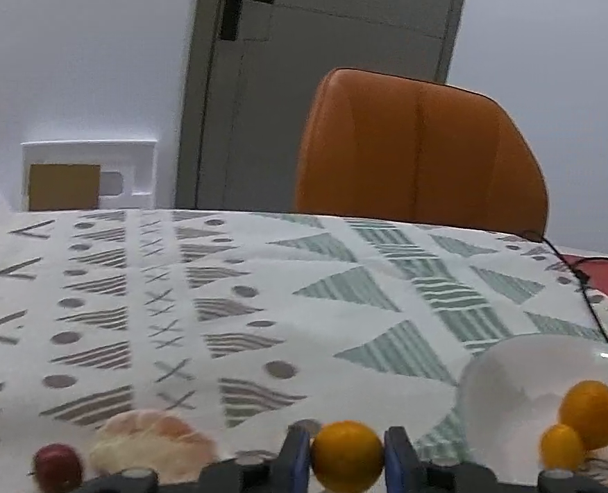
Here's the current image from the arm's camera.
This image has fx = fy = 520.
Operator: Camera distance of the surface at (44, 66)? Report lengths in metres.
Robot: 1.425 metres.
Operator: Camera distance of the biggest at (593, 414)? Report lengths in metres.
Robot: 0.234 metres.
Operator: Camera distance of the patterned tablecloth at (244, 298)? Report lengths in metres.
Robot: 0.361 metres.
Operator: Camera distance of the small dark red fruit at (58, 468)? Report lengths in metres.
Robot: 0.182 metres.
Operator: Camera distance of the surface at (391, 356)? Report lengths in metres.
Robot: 0.318 metres.
